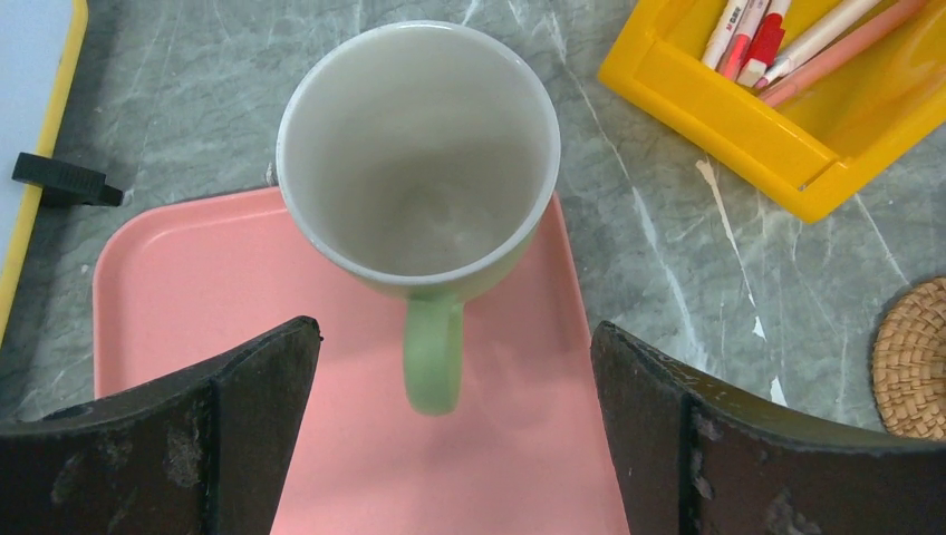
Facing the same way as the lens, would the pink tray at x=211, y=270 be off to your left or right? left
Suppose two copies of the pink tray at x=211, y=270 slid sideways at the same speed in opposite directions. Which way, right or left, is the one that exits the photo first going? left
